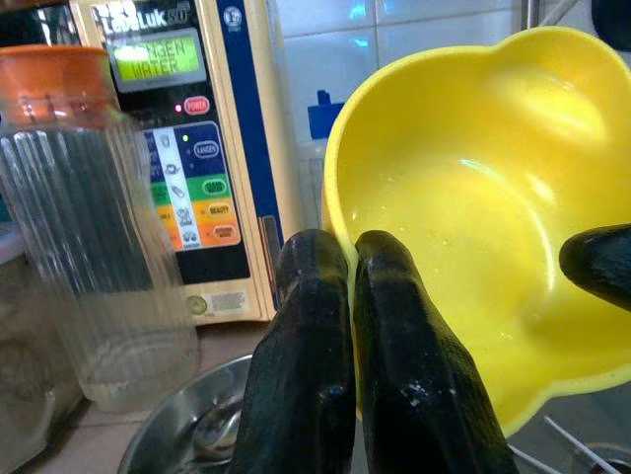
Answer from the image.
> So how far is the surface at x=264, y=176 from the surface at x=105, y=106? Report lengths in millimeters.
Approximately 117 mm.
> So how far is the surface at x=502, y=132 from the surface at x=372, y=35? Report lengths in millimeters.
Approximately 349 mm.
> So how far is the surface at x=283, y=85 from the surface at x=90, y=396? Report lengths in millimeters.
Approximately 277 mm.
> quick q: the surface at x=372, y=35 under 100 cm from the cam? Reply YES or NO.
YES
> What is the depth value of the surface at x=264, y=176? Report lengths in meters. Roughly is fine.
Looks like 0.31 m.
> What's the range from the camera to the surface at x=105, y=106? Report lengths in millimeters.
Close to 258 mm.
